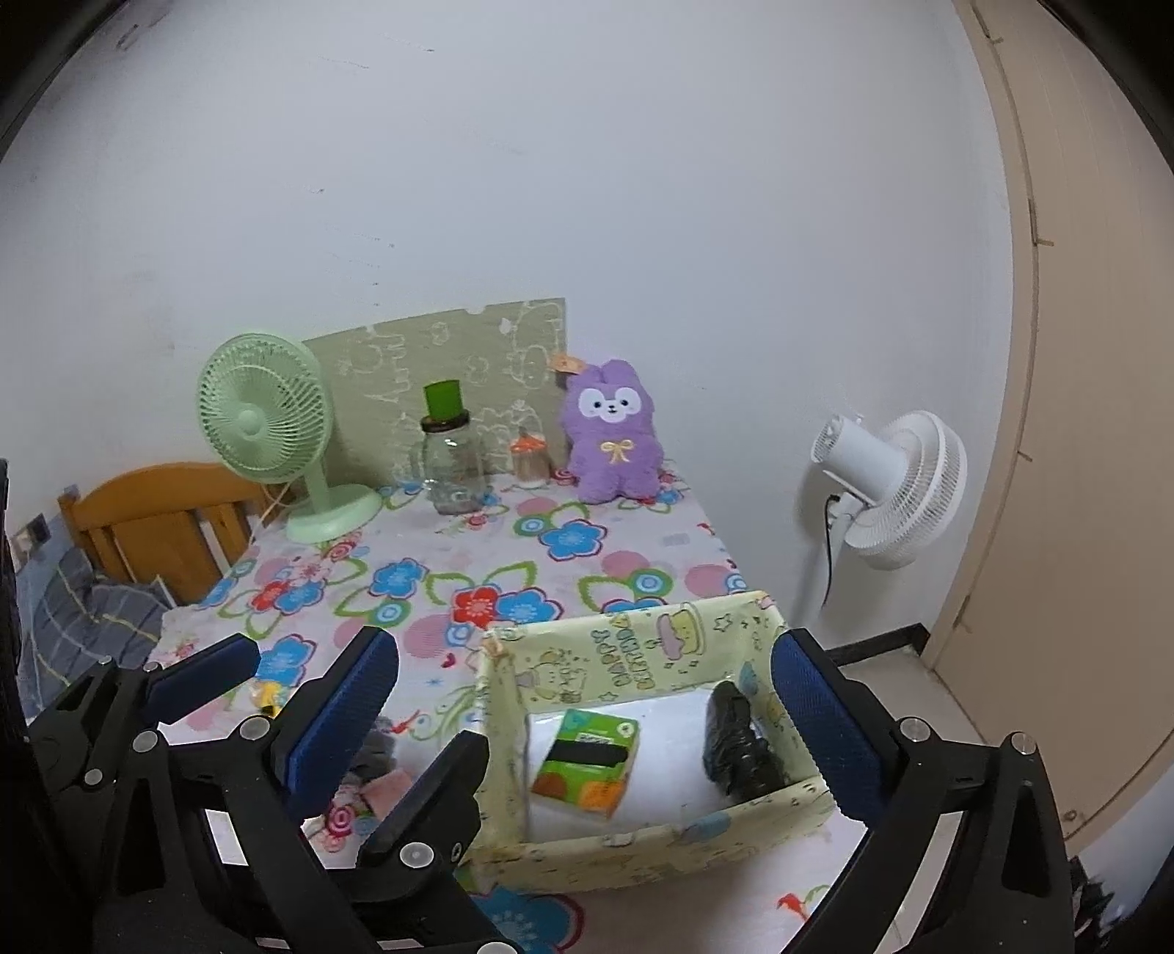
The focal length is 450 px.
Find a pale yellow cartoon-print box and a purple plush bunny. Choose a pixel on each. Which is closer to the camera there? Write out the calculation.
Pale yellow cartoon-print box: at (580, 654), depth ≈ 29.1 cm
Purple plush bunny: at (613, 434), depth ≈ 62.9 cm
Compare the depths: 29.1 < 62.9
Closer to the camera: pale yellow cartoon-print box
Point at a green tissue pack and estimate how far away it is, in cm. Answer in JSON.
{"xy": [587, 760], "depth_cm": 25.6}
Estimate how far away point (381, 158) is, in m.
0.511
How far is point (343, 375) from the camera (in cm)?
67.1
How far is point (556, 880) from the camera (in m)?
0.164
